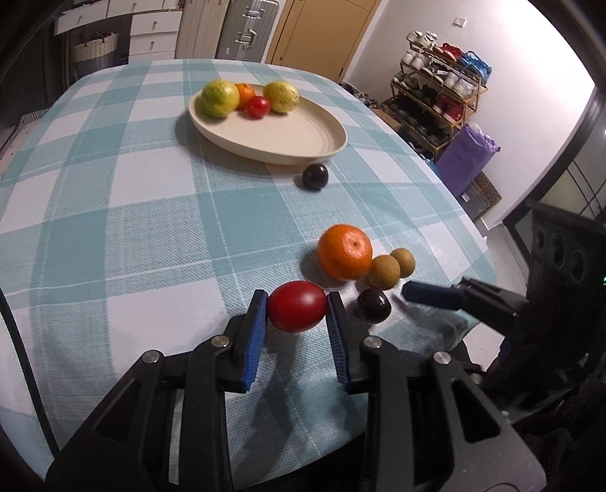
Query: Which one is closer to the lens, the dark plum at <373, 305> or the plate at <295, 140>, in this image?
Result: the dark plum
Query: Figure out whether the red tomato at <297, 311> or the surface at <219, 106> is nearer the camera.
Result: the red tomato at <297, 311>
Query: Compute the depth of the surface at <286, 258> in camera coordinates.
Result: about 167 millimeters
Query: So how far away from us is the surface at <463, 113> in this picture?
Result: about 1121 millimeters
Query: In this image, is the surface at <268, 57> over 840 millimeters away from the camera?
Result: yep
Query: Find the depth of the surface at <111, 302>.
Result: about 104 millimeters
Query: Would you say the surface at <146, 194> lies more than 300 millimeters from where the camera is?
Result: nope
Query: For this image, determine the depth of the surface at <261, 209>.
Result: about 186 millimeters
